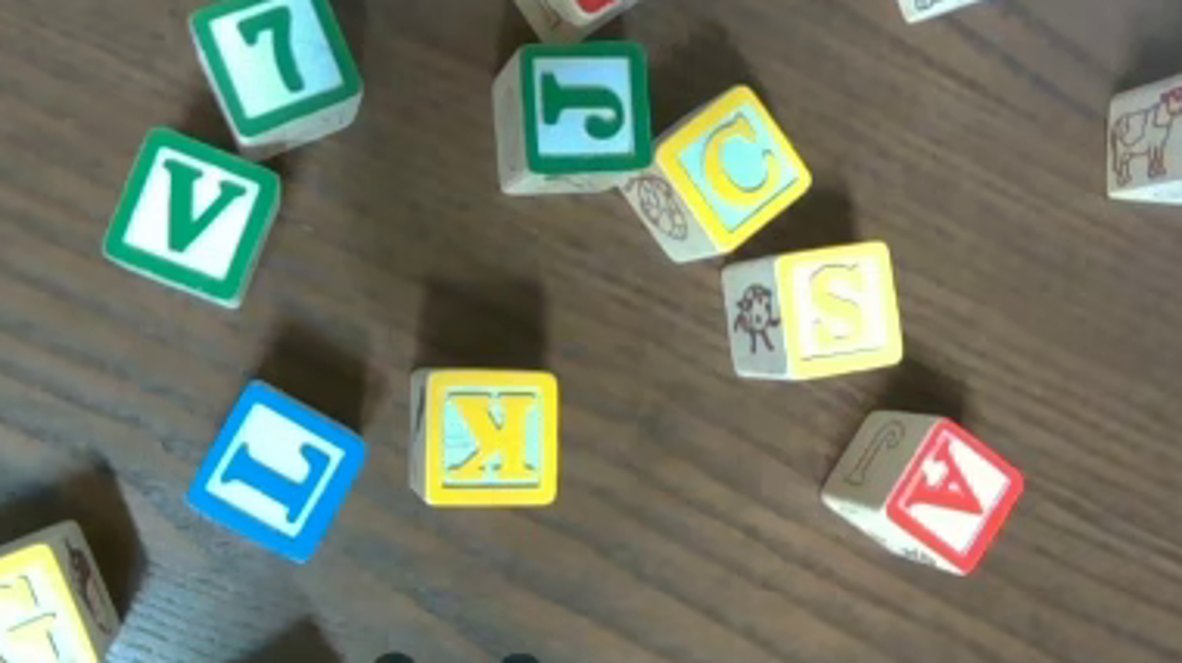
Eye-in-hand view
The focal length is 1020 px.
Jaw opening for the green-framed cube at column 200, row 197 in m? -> 0.03
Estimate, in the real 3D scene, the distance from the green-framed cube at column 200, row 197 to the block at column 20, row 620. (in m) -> 0.10
